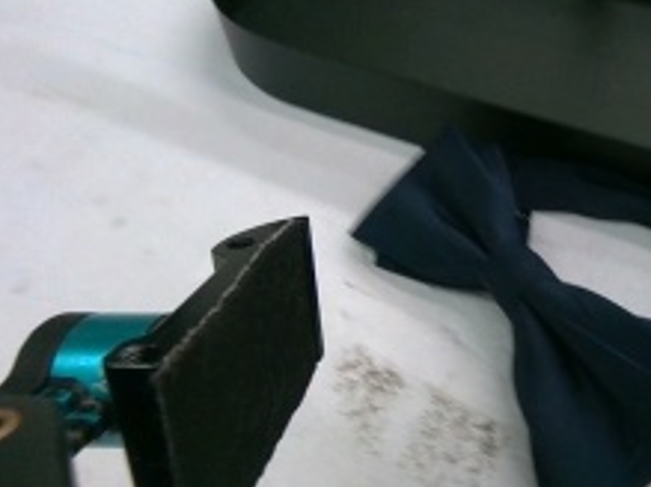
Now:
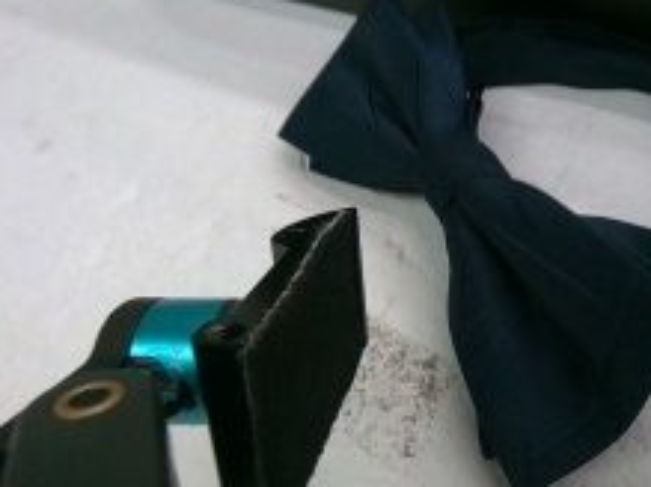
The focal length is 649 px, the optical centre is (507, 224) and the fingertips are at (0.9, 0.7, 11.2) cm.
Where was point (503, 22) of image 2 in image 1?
[542, 162]
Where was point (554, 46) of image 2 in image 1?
[582, 185]
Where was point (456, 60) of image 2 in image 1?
[510, 189]
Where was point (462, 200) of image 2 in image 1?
[530, 298]
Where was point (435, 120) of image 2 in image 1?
[502, 234]
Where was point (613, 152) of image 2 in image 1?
[623, 270]
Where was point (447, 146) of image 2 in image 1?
[513, 255]
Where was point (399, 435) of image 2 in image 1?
[466, 483]
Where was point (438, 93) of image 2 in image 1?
[503, 213]
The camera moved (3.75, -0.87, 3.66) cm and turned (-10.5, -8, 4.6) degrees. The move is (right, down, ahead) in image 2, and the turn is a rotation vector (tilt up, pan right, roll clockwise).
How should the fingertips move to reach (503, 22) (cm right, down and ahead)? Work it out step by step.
Same point in image 1: (542, 162)
Lens distortion: small
With the camera's turn undone = (542, 162) rotated by (10.5, 8, -4.6) degrees = (627, 30)
Parallax in x = 627 - 503 = 124 px
Pixels from centre = 627 - 507 = 120 px
Depth = (focal length × move right - pixels from centre × move ahead) / parallax = (649 × 3.75 - 120 × 3.66) / 124 = (2433.75 - 439.2) / 124 = 1994.55 / 124 = 16.1 cm
Right of the camera = (x - centre x) × depth / focal length = (503 - 507) × 16.1 / 649 = -0.1 cm
Down from the camera = (y - centre y) × depth / focal length = (22 - 224) × 16.1 / 649 = -5.0 cm
Offset = (right, down, depth) - fingertips = (-0.1, -5.0, 16.1) - (0.9, 0.7, 11.2) = (-1.0, -5.7, 4.9) cm
Between the fingers? no
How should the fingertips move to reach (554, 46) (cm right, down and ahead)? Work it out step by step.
Same point in image 1: (582, 185)
Lens distortion: small
With the camera's turn undone = (582, 185) rotated by (10.5, 8, -4.6) degrees = (671, 50)
Parallax in x = 671 - 554 = 117 px
Pixels from centre = 671 - 507 = 164 px
Depth = (focal length × move right - pixels from centre × move ahead) / parallax = (649 × 3.75 - 164 × 3.66) / 117 = (2433.75 - 600.24) / 117 = 1833.51 / 117 = 15.7 cm
Right of the camera = (x - centre x) × depth / focal length = (554 - 507) × 15.7 / 649 = 1.1 cm
Down from the camera = (y - centre y) × depth / focal length = (46 - 224) × 15.7 / 649 = -4.3 cm
Offset = (right, down, depth) - fingertips = (1.1, -4.3, 15.7) - (0.9, 0.7, 11.2) = (0.2, -5.0, 4.5) cm
Between the fingers? no
